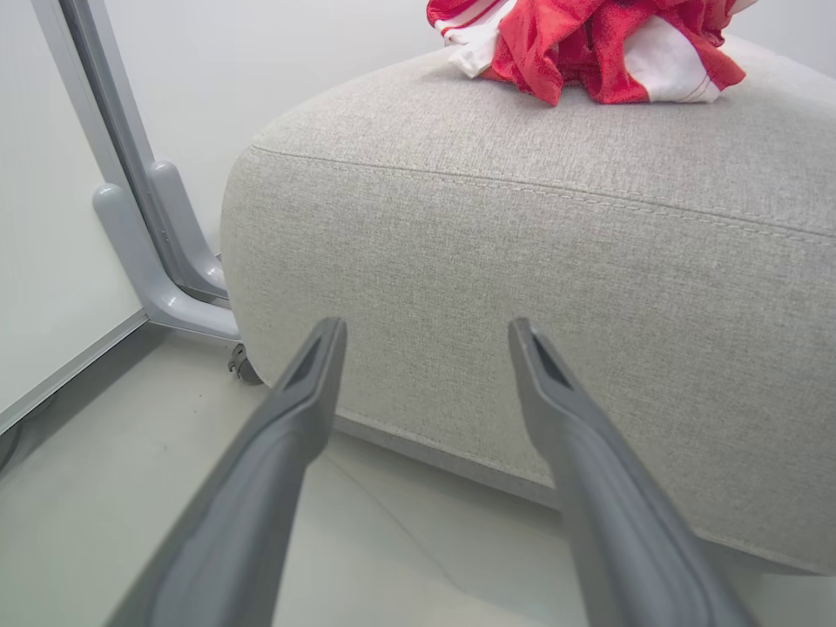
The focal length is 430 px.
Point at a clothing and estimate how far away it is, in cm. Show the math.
Pixel: (597, 43)
Opposite edges: (455, 53), (723, 53)
Size in the image = 723 - 455 = 268 px
Physical size ≈ 17.8 cm
Distance from the camera = focal length × physical size / size in the image = 430 × 17.8 / 268 = 28.6 cm
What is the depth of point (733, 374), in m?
0.22
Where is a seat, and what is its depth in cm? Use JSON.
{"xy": [579, 261], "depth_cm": 22.7}
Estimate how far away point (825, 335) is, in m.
0.20
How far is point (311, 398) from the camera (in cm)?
8.1
